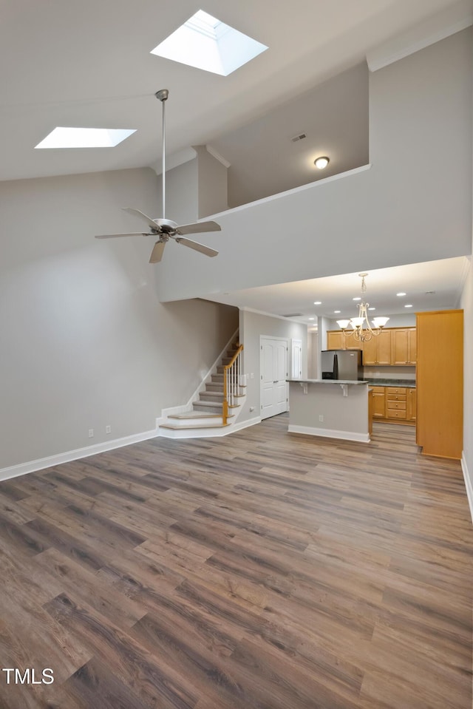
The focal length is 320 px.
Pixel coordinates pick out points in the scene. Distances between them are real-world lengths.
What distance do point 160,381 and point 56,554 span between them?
402cm

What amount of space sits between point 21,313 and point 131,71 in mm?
3117

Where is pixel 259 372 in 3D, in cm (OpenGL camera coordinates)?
(53, -43, -761)

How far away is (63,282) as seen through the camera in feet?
15.8

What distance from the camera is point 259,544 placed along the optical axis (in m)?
2.67

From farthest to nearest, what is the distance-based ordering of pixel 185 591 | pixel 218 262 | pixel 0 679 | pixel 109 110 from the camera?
pixel 218 262
pixel 109 110
pixel 185 591
pixel 0 679

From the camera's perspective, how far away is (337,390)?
6191 mm

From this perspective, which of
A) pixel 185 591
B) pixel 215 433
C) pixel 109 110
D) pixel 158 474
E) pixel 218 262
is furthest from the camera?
pixel 215 433

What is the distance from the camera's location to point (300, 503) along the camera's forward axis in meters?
3.42

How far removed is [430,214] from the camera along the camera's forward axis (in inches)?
136

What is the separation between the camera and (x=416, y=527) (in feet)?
9.68

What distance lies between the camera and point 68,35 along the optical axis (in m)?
2.28

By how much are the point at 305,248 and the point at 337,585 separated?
3662 millimetres

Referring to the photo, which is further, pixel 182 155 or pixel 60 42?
pixel 182 155

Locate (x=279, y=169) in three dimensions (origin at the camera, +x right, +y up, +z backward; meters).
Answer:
(0.84, 3.58, -6.28)

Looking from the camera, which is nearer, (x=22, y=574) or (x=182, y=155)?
(x=22, y=574)

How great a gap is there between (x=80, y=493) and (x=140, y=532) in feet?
4.17

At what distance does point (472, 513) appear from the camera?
3152 mm

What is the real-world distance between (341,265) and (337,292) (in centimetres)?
133

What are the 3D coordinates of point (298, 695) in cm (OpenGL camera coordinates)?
(29, -156, -148)

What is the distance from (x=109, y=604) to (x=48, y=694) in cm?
54

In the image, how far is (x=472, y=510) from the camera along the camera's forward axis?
10.4ft

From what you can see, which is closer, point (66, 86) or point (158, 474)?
point (66, 86)
